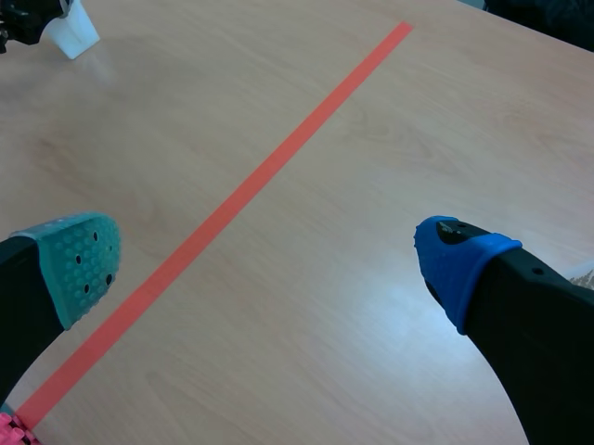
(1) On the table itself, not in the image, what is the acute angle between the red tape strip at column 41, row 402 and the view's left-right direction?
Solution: 53°.
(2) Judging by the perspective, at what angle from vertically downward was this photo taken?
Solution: 27°.
